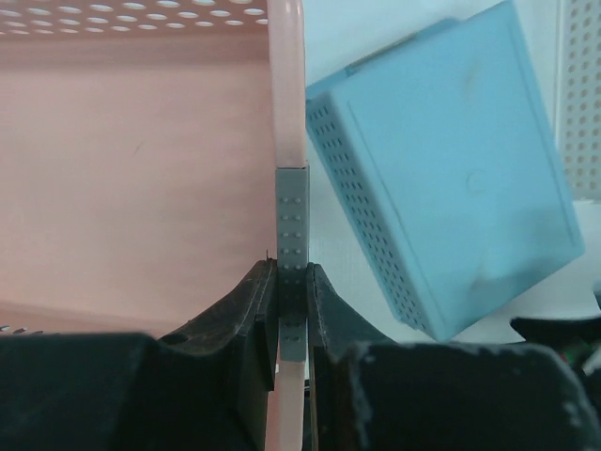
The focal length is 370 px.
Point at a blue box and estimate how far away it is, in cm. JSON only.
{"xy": [451, 169], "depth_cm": 33.1}
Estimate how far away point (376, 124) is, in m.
0.311
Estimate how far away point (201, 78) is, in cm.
19.7
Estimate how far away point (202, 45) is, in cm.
19.3
